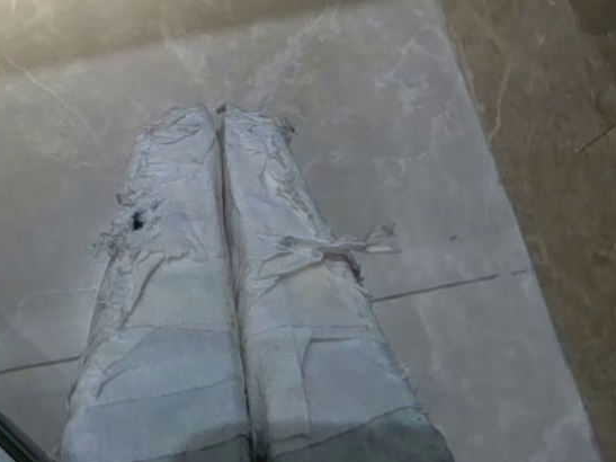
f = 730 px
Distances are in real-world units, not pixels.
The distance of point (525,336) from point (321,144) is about twenty-eight centimetres.
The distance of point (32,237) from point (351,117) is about thirty-eight centimetres.
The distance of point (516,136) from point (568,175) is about nine centimetres.
